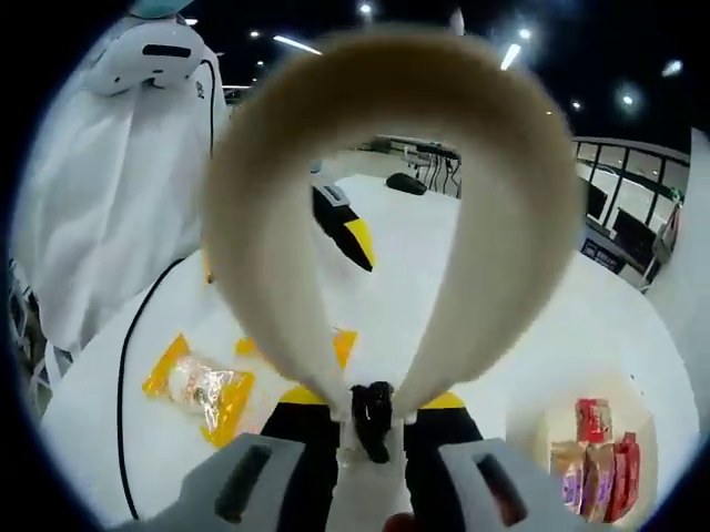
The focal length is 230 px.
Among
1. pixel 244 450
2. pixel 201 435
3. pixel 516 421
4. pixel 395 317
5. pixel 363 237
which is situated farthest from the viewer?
pixel 363 237

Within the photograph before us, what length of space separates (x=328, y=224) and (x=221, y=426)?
0.617ft

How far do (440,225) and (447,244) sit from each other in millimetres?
69

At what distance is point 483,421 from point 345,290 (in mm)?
155

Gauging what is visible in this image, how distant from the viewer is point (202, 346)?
13.1 cm

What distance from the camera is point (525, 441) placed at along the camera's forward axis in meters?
0.10

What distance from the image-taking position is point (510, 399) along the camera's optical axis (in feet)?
0.43

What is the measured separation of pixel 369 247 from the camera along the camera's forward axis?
213mm

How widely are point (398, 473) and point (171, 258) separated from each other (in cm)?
30.5

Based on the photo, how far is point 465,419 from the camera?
0.228 feet

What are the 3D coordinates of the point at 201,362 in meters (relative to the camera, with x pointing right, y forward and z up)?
(-0.108, 0.117, -0.057)

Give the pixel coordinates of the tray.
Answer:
(533, 427)

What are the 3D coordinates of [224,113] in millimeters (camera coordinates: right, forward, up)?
(-235, 263, 268)

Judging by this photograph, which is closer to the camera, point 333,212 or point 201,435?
point 201,435

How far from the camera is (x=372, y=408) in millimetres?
109

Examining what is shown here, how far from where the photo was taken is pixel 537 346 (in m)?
0.18

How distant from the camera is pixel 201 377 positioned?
104 mm

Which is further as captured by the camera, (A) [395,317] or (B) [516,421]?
(A) [395,317]
